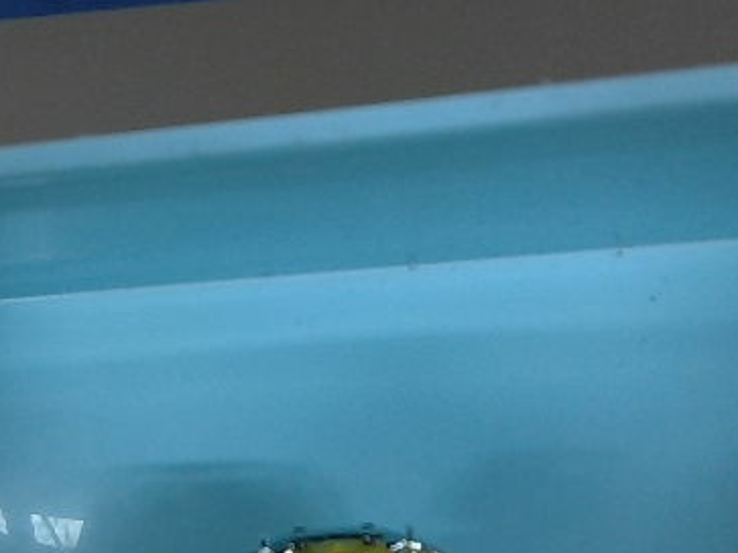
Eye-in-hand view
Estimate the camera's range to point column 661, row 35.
0.219 m
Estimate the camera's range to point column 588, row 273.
0.214 m
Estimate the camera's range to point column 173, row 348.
0.221 m
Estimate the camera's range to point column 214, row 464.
0.217 m
